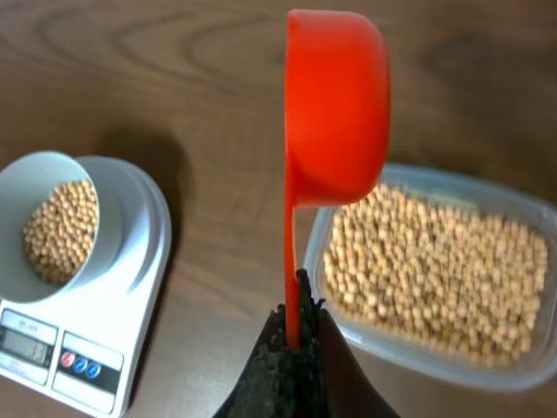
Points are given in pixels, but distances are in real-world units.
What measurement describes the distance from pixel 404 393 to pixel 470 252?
4.80 inches

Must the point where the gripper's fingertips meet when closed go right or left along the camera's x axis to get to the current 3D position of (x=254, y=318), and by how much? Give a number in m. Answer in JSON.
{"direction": "left", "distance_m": 0.023}

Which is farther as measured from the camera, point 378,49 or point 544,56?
point 544,56

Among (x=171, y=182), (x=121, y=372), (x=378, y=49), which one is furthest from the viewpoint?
(x=171, y=182)

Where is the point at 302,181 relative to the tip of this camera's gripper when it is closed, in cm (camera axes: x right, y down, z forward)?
(0.4, -4.2, 0.9)

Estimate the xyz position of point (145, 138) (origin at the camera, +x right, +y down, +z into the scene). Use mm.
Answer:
(-135, -71, 385)

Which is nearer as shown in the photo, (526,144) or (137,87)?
(526,144)

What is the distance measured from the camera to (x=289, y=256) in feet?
0.299

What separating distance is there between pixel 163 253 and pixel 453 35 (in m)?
0.320

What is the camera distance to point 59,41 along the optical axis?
1.445ft

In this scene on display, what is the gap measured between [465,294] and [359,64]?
20.4cm

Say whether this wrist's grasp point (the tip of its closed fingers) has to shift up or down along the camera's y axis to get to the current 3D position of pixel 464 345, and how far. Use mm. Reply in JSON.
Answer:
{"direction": "down", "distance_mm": 53}

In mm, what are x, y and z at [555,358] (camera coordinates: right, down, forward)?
(155, 84, 205)

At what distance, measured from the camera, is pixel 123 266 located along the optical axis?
32.3 cm

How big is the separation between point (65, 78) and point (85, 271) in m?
0.262

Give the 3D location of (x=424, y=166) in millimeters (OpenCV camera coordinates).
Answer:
(122, -35, 311)

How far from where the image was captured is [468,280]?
24.9 cm

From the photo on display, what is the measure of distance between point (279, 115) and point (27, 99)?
0.304 metres

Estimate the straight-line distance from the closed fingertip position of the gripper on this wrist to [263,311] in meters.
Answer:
0.236

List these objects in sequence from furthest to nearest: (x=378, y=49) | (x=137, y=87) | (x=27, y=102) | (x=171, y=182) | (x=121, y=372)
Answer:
(x=27, y=102) > (x=137, y=87) > (x=171, y=182) > (x=121, y=372) > (x=378, y=49)

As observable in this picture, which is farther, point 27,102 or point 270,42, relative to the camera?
point 27,102

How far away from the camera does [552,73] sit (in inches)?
11.72

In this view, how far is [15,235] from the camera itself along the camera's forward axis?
1.098ft

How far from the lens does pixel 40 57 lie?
444 millimetres

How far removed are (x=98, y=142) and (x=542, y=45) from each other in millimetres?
426

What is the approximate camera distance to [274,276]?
327 millimetres

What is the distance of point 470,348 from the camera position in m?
0.235
